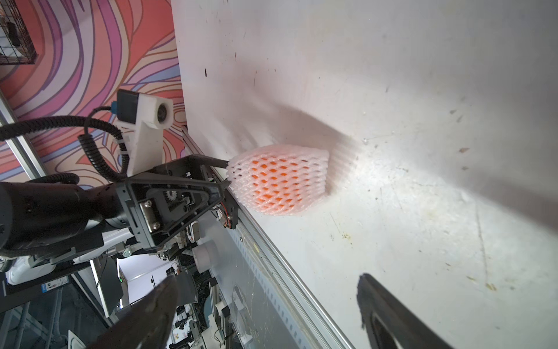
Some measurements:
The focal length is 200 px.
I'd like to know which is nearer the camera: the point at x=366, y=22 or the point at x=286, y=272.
the point at x=366, y=22
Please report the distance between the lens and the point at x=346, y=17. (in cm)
14.2 cm
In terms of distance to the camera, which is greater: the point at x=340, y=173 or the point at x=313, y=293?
the point at x=313, y=293
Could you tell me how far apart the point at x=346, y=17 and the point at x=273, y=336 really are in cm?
49.9 cm
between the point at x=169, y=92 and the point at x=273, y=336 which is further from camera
the point at x=169, y=92
